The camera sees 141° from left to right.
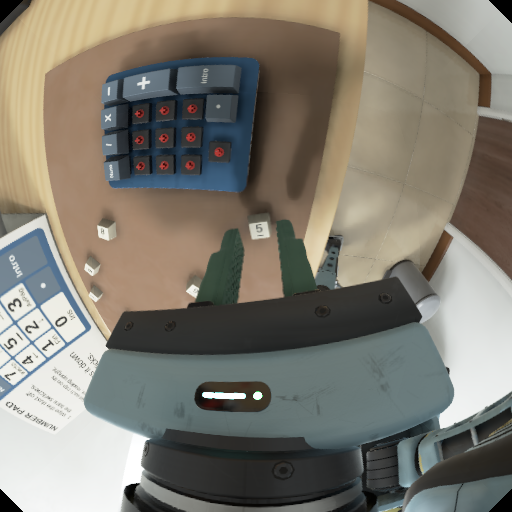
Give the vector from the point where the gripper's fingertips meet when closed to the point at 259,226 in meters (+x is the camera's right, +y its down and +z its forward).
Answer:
(0.000, -0.008, 0.006)

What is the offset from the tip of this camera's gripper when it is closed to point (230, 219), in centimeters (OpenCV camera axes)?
(-2.4, -1.5, 1.6)

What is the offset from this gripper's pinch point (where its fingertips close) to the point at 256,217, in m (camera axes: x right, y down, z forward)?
(-0.002, -0.016, 0.009)

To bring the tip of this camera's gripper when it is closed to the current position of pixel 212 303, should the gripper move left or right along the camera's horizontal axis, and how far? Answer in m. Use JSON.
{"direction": "left", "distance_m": 0.021}

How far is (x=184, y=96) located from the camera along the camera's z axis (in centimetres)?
10.1

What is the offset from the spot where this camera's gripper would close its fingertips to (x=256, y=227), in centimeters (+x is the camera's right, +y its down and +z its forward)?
(-0.2, -0.7, 0.6)

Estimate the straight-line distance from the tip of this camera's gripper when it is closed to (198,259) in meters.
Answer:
0.072

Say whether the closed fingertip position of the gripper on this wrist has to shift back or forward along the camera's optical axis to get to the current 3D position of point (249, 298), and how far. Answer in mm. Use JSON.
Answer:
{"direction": "forward", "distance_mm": 67}

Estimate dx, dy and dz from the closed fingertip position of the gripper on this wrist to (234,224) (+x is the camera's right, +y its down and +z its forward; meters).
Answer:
(-0.020, -0.011, 0.019)

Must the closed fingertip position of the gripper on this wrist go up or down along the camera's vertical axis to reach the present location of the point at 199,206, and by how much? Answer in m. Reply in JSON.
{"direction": "up", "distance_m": 0.026}

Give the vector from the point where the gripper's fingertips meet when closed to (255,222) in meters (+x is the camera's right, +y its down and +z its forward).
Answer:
(-0.003, -0.011, 0.005)

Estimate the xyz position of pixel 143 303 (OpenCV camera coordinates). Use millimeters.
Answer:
(-144, 61, 235)

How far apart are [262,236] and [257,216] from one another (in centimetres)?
1.6

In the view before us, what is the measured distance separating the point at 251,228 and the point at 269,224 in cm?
1.5

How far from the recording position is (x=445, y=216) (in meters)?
0.942

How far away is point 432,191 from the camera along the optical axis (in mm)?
868

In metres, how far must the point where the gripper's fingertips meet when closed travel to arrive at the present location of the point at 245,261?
0.046

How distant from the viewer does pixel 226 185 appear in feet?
0.447

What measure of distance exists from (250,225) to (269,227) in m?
0.016

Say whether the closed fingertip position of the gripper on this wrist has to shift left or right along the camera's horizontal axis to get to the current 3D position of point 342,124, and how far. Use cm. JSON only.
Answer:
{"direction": "right", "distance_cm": 6.3}
